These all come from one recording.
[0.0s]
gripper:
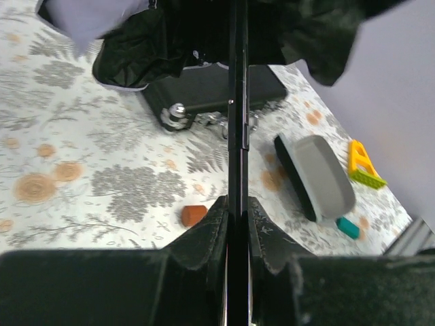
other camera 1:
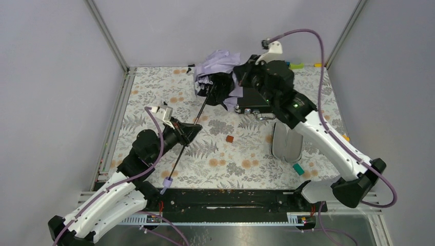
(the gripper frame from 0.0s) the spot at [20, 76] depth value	44 cm
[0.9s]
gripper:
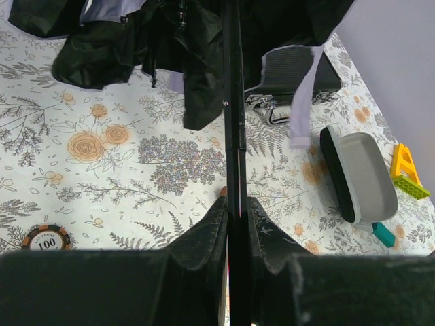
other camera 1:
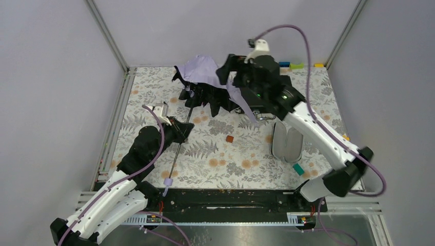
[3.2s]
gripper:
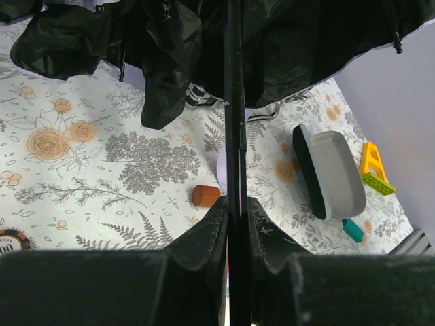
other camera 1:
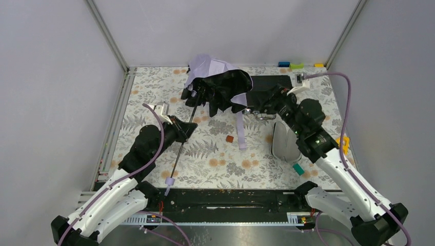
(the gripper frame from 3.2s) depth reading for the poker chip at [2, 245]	28 cm
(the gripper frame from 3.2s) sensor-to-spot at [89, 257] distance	4 cm
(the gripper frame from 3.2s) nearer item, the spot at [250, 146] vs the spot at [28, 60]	the spot at [28, 60]
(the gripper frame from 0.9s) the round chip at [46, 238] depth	30 cm
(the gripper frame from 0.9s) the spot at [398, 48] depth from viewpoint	72 cm
